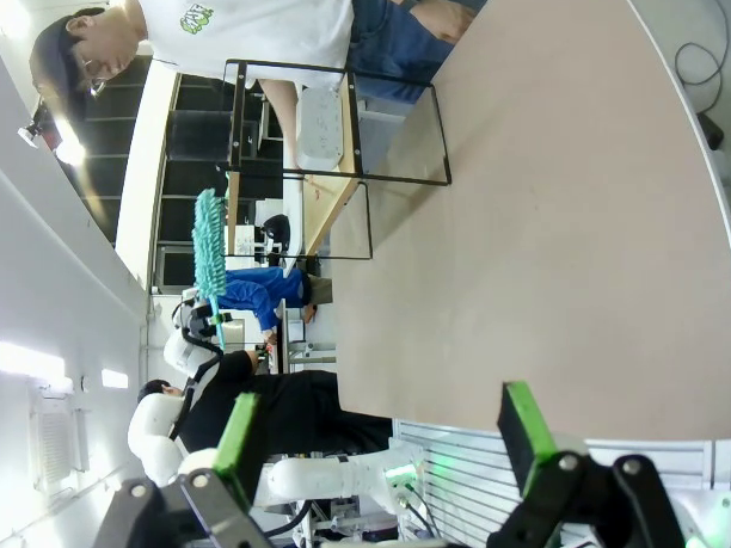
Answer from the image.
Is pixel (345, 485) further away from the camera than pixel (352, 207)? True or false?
false
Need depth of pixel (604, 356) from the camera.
The camera is 36.8cm from pixel (604, 356).
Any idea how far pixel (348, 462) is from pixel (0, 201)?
That's roughly 232.5cm.
